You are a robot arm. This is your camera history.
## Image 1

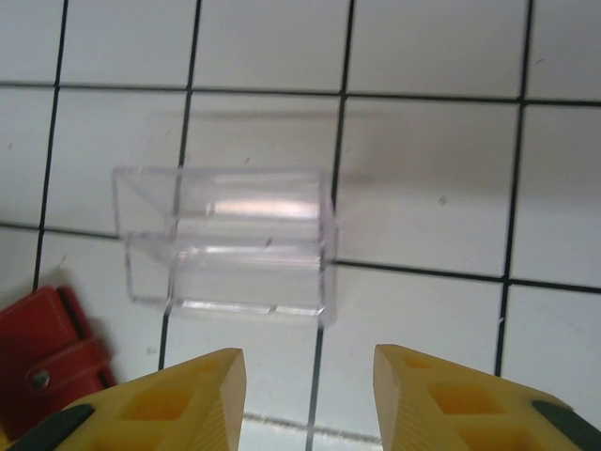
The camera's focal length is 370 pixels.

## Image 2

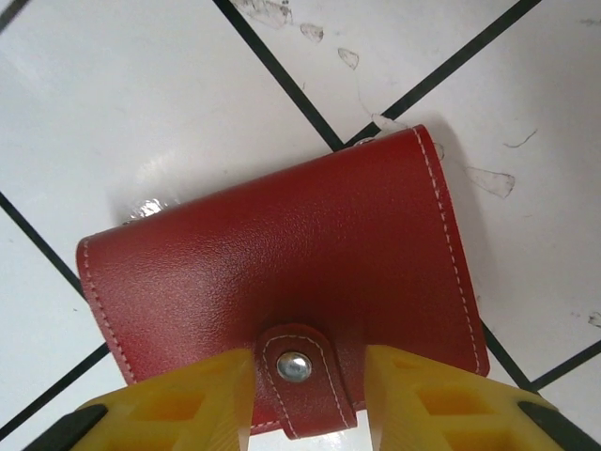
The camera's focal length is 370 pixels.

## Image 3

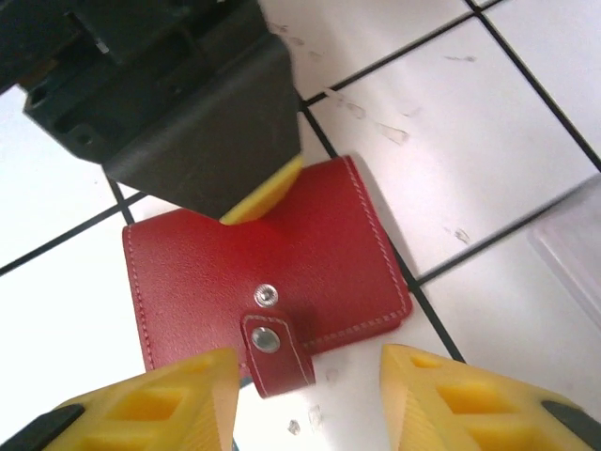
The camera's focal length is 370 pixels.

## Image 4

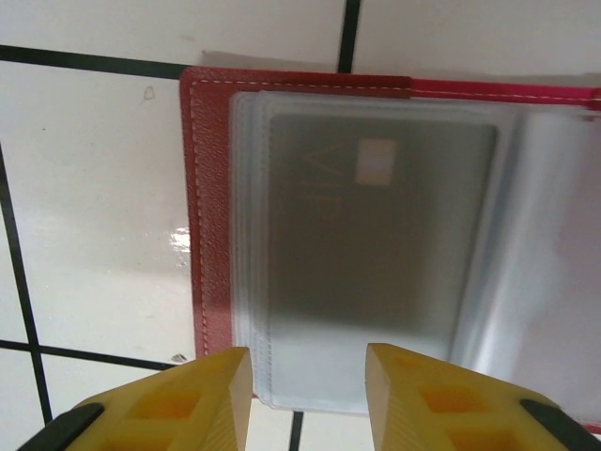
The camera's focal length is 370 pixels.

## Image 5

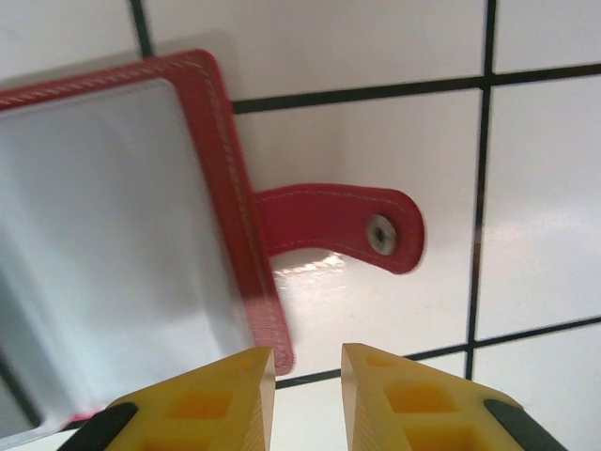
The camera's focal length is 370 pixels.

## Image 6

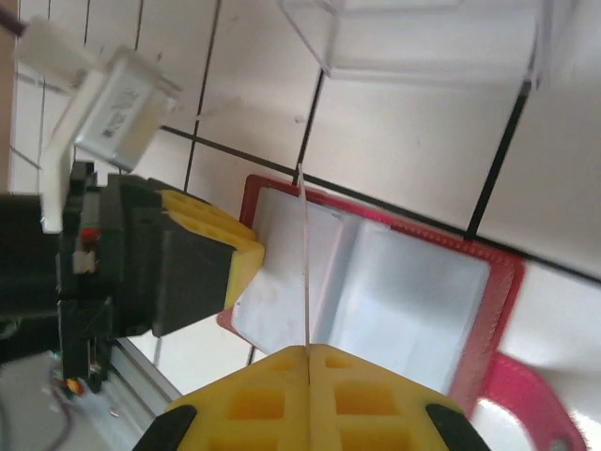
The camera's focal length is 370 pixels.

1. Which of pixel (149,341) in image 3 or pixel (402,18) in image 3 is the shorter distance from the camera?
Pixel (149,341) in image 3
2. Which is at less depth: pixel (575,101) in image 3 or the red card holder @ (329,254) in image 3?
The red card holder @ (329,254) in image 3
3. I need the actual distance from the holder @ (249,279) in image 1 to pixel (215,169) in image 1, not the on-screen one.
7.2 centimetres
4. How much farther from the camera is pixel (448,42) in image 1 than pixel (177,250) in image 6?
4.7 centimetres
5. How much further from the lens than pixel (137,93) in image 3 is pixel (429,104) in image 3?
8.5 centimetres
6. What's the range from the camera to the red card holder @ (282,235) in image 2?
10.0 centimetres
